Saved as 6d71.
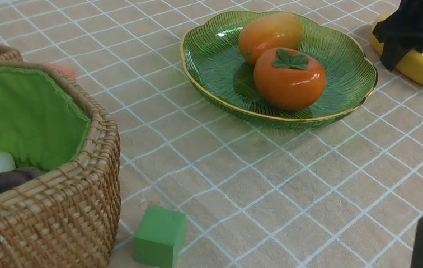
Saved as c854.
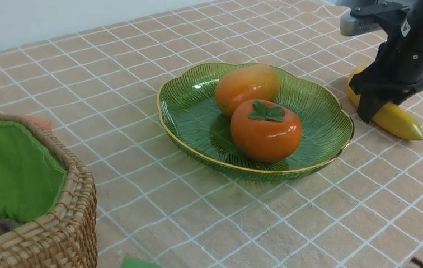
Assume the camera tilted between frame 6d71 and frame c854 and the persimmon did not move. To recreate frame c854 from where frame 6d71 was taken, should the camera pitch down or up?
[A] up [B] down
[A] up
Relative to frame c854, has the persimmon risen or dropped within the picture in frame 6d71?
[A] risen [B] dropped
[A] risen
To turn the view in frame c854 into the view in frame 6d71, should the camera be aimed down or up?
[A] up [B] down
[B] down
